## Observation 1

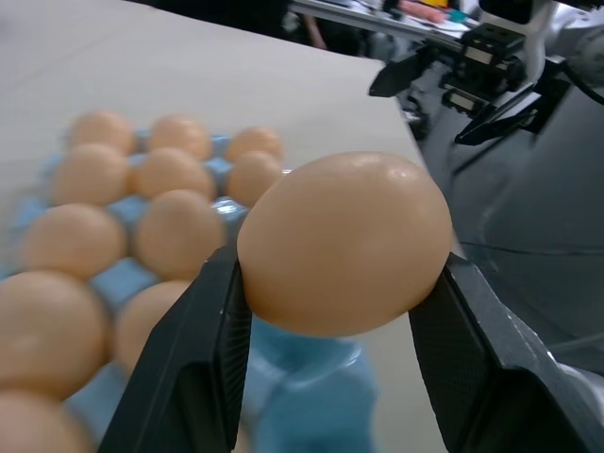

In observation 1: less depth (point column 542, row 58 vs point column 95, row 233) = point column 95, row 233
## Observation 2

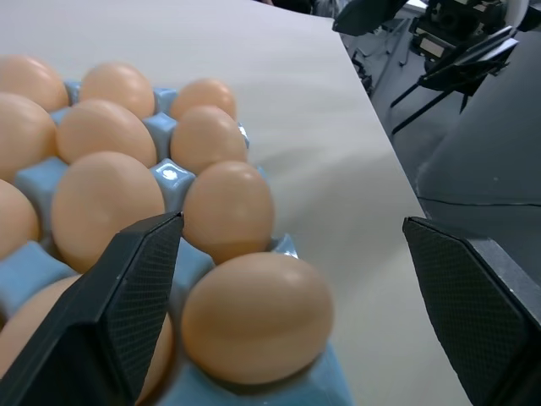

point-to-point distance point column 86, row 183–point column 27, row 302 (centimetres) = 4.4
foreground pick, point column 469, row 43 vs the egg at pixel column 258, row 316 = egg at pixel column 258, row 316
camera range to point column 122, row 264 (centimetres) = 6.6
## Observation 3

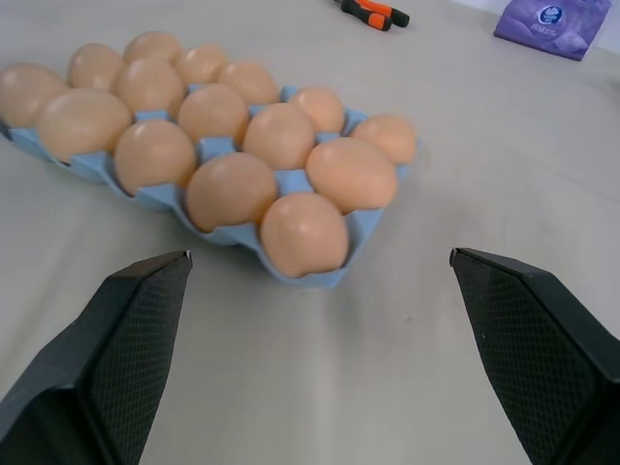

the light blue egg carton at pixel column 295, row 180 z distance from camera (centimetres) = 19.5
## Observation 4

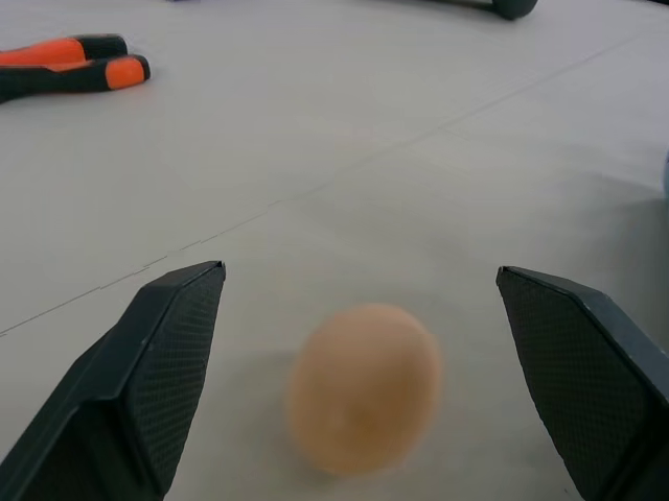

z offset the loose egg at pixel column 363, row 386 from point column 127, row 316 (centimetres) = 4.0
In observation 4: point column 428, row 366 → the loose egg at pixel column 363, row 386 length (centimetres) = 1.9
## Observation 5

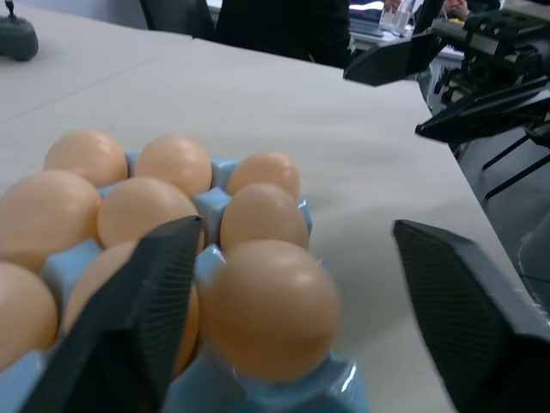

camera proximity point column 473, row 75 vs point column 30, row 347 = point column 30, row 347
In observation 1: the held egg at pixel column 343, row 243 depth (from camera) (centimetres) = 7.4
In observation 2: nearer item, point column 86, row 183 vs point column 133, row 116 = point column 86, row 183
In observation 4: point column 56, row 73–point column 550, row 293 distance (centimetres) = 30.9
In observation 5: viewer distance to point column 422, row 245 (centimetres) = 8.7
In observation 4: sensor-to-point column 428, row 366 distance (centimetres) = 11.3
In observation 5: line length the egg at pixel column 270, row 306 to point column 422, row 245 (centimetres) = 4.3
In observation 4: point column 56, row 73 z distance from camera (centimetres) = 26.1
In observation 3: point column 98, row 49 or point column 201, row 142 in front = point column 201, row 142
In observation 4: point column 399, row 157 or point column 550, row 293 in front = point column 550, row 293
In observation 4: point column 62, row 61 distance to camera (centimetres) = 27.6
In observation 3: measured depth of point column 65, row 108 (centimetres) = 19.3
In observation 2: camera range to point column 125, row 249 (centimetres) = 7.2
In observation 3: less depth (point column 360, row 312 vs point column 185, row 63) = point column 360, row 312
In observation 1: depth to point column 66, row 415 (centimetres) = 11.7
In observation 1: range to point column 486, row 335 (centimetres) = 6.2
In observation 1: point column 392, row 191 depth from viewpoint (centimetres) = 7.8
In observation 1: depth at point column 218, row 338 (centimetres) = 6.3
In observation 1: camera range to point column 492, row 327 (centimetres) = 6.3
